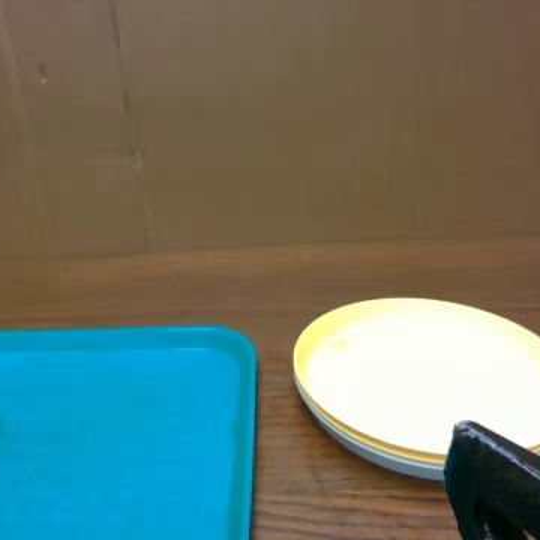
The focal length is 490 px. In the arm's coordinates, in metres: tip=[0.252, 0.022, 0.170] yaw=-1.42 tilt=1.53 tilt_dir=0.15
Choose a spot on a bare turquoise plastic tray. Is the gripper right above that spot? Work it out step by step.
Bare turquoise plastic tray: at (111, 411)
Where the gripper would land: below the image
Error right in the image ~ -0.097 m
Error up in the image ~ 0.216 m
Image right, in the arm's axes = (cos(yaw), sin(yaw)) = (cos(-1.42), sin(-1.42)) = (0.150, -0.989)
Image up, in the arm's axes = (-sin(yaw), cos(yaw)) = (0.989, 0.150)
Move = error right * image right + error up * image up = -0.097 * (0.150, -0.989) + 0.216 * (0.989, 0.150) = (0.199, 0.128) m
Goal = tip + move = (0.252, 0.022) + (0.199, 0.128) = (0.451, 0.150) m
Length of the move = sqrt(0.199**2 + 0.128**2) = 0.237 m
Lined up (within 0.02 m)? 0.237 >= 0.02, so no
